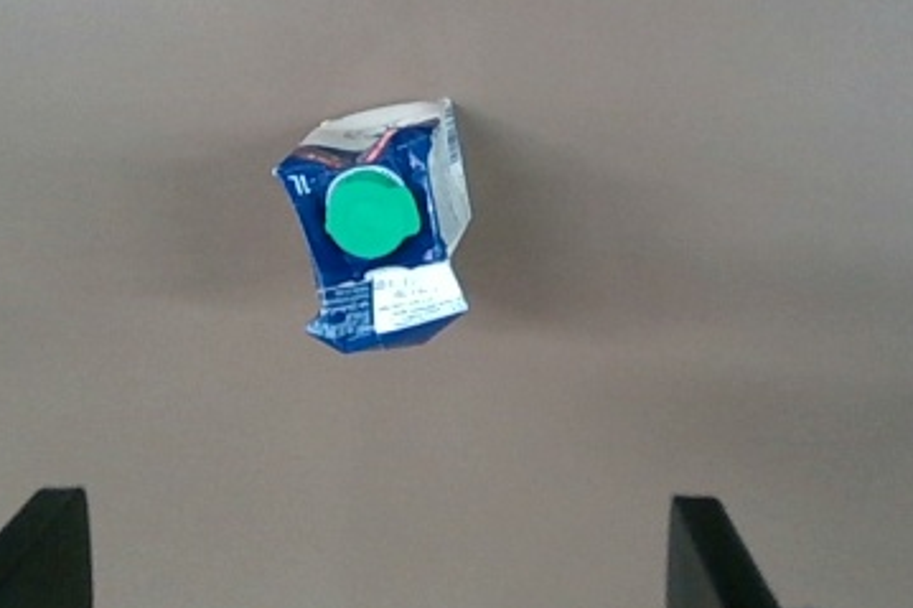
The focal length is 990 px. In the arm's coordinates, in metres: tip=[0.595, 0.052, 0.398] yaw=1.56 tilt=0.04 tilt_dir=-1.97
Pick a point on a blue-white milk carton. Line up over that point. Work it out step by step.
Blue-white milk carton: pixel (375, 222)
Spot straight below the gripper: (441, 262)
Error right in the image ≈ -0.024 m
Error up in the image ≈ 0.017 m
Image right, in the arm's axes = (cos(yaw), sin(yaw)) = (cos(1.56), sin(1.56)) = (0.011, 1.000)
Image up, in the arm's axes = (-sin(yaw), cos(yaw)) = (-1.000, 0.011)
Move = error right × image right + error up × image up = -0.024 × (0.011, 1.000) + 0.017 × (-1.000, 0.011) = (-0.017, -0.024) m
New position = tip + move = (0.595, 0.052) + (-0.017, -0.024) = (0.578, 0.028) m
Length of the move = √((-0.017)² + (-0.024)²) = 0.029 m
Lined up already (within 0.02 m)? 0.029 ≥ 0.02, so no
